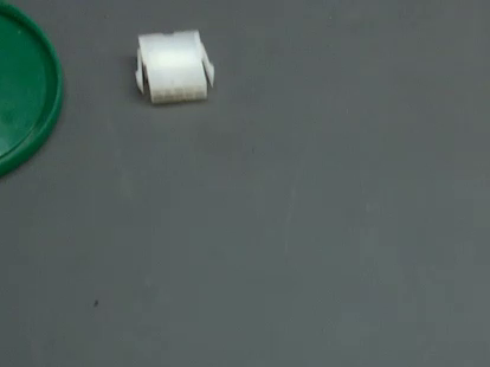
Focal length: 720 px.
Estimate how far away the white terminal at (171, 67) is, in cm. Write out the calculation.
Actual size ≈ 3.1 cm
Edge pixels: (136, 70), (212, 64)
Size in the image = √((212 − 136)² + (70 − 64)²) = 76 px
Depth = focal length × actual size / size in the image = 720 × 3.1 / 76 = 29.4 cm
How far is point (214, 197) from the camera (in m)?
0.28
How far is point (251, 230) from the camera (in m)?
0.28
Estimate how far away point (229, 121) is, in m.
0.29
